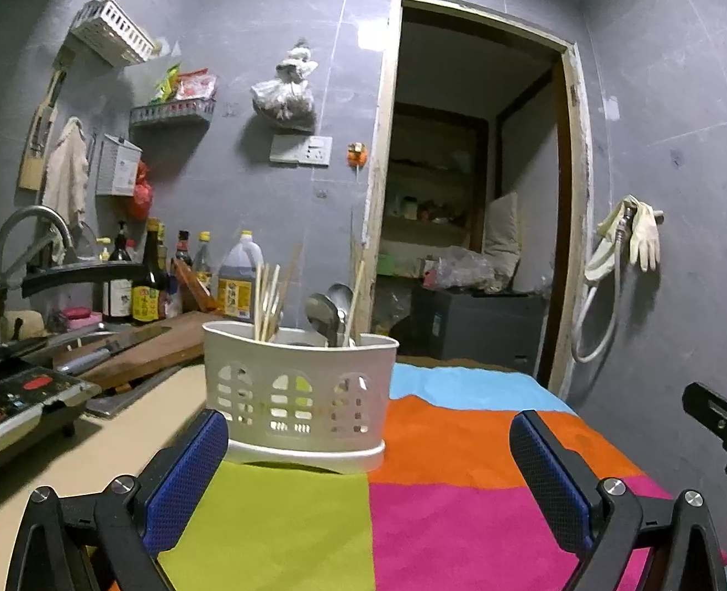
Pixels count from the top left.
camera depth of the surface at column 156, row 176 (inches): 34.4
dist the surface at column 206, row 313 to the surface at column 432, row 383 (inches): 20.2
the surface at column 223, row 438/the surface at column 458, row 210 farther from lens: surface at column 458, row 210
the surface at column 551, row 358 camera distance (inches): 42.3
